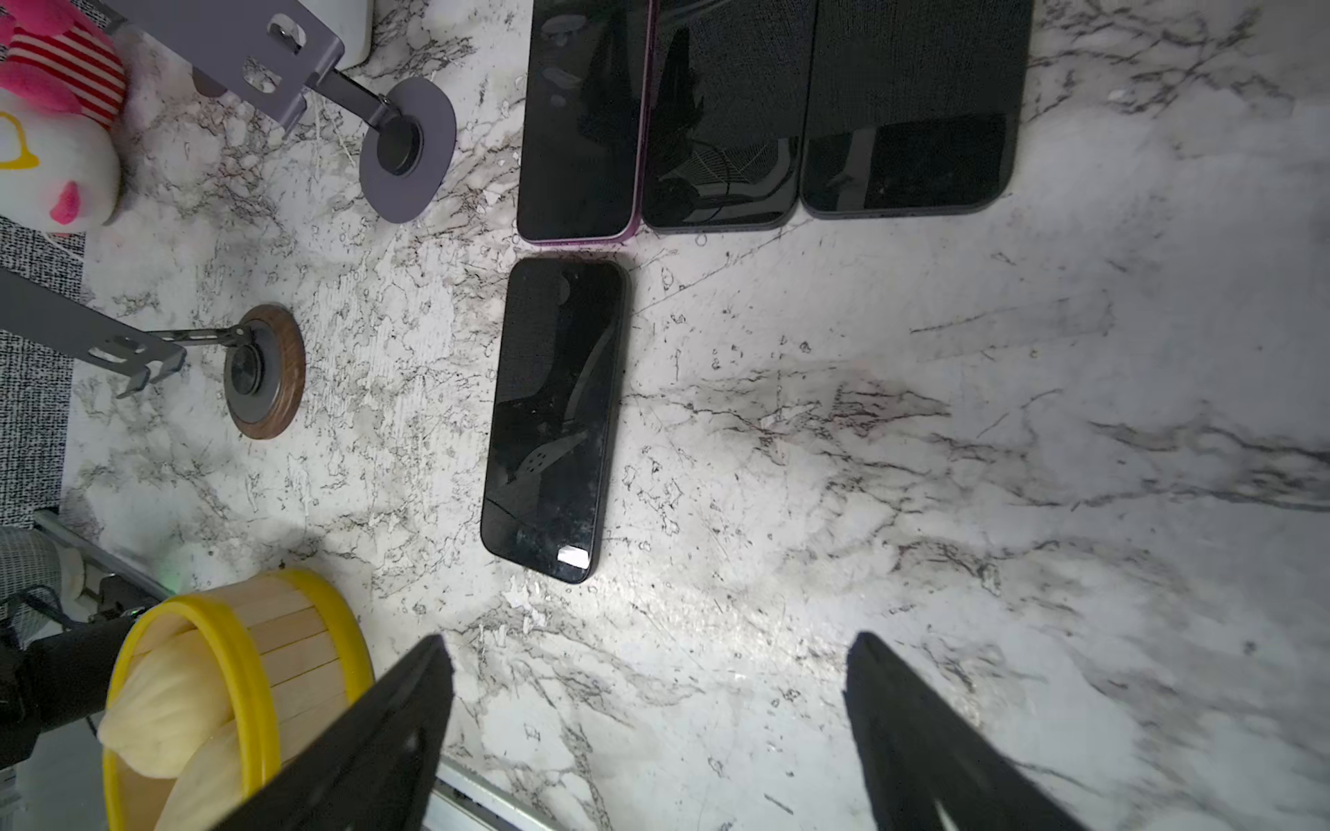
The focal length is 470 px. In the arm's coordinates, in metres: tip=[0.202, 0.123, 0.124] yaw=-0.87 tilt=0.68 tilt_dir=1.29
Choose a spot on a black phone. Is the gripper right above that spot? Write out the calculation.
Black phone: at (731, 61)
Spot straight below the gripper: (751, 547)
Offset right in the picture ≈ 0.000 m
Offset up in the picture ≈ 0.195 m
Picture right, in the arm's axes = (cos(yaw), sin(yaw)) = (cos(-0.87), sin(-0.87)) = (0.645, -0.764)
Picture up, in the arm's axes = (-sin(yaw), cos(yaw)) = (0.764, 0.645)
Move = offset right × picture right + offset up × picture up = 0.000 × (0.645, -0.764) + 0.195 × (0.764, 0.645) = (0.149, 0.126) m
Target = tip + move = (0.202, 0.123) + (0.149, 0.126) = (0.351, 0.249) m
Distance to move = √(0.149² + 0.126²) = 0.195 m
Lined up (within 0.02 m)? 0.195 ≥ 0.02, so no
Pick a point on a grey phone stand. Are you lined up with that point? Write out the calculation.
Grey phone stand: at (260, 50)
Spot straight below the gripper: (751, 547)
Offset right in the picture ≈ -0.223 m
Offset up in the picture ≈ 0.226 m
Picture right, in the arm's axes = (cos(yaw), sin(yaw)) = (cos(-0.87), sin(-0.87)) = (0.645, -0.764)
Picture up, in the arm's axes = (-sin(yaw), cos(yaw)) = (0.764, 0.645)
Move = offset right × picture right + offset up × picture up = -0.223 × (0.645, -0.764) + 0.226 × (0.764, 0.645) = (0.029, 0.316) m
Target = tip + move = (0.202, 0.123) + (0.029, 0.316) = (0.231, 0.439) m
Distance to move = √(0.029² + 0.316²) = 0.317 m
Lined up (within 0.02 m)? 0.317 ≥ 0.02, so no
